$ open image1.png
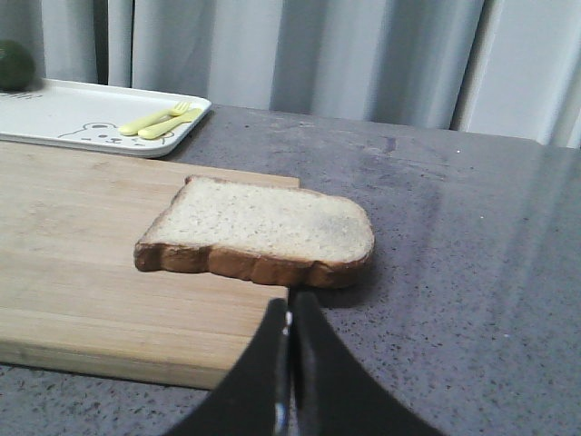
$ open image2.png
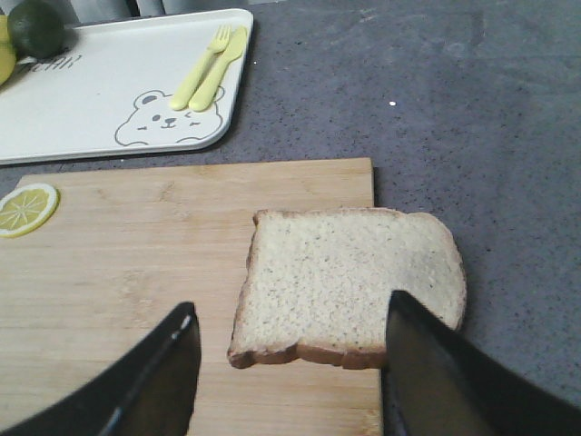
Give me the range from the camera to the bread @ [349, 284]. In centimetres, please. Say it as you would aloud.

Twenty-eight centimetres

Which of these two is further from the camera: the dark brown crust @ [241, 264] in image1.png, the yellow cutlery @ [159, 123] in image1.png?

The yellow cutlery

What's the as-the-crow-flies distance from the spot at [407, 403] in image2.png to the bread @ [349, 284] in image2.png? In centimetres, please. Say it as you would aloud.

Eighteen centimetres

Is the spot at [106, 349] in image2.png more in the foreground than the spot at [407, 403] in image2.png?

No

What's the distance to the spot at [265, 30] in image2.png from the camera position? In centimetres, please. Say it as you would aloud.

Fifty-seven centimetres

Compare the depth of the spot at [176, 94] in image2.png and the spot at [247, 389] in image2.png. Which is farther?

The spot at [176, 94] in image2.png

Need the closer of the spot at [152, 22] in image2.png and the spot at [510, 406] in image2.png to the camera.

The spot at [510, 406] in image2.png

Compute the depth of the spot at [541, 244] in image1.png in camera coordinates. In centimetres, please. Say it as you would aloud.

Thirty-eight centimetres

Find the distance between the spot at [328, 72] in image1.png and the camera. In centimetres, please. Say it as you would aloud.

Seventy-three centimetres

